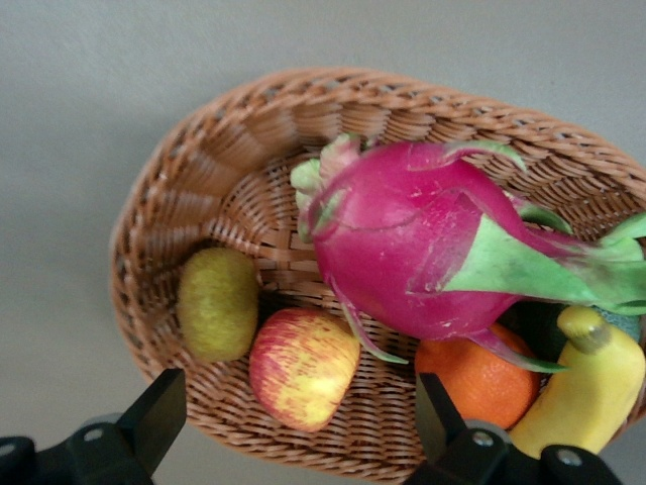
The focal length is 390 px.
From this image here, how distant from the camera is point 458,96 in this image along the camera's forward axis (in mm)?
197

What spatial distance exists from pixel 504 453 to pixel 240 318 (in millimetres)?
151

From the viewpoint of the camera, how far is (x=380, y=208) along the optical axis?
173 mm

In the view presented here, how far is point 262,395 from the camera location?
223 millimetres

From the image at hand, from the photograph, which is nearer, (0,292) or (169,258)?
(169,258)

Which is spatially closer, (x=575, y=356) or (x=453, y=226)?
(x=453, y=226)

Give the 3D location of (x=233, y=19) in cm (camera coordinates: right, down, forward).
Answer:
(-5.8, -14.2, 24.3)

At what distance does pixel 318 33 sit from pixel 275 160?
0.282 ft

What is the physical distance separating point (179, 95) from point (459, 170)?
0.183m

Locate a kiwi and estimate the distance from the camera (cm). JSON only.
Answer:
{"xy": [217, 303], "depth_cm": 21.1}

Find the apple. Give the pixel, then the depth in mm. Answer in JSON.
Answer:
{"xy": [303, 365], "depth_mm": 217}

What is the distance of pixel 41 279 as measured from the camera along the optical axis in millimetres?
277

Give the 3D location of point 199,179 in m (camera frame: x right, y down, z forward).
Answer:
(-0.070, -0.037, 0.215)

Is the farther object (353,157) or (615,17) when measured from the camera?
(615,17)

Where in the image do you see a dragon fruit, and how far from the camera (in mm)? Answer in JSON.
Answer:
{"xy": [414, 243], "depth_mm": 170}

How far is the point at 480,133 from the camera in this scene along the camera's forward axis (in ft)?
0.682

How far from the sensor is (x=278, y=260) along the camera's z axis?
0.260 meters

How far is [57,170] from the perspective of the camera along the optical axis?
0.260 metres

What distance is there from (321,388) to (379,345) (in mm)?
80

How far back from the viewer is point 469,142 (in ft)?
0.603
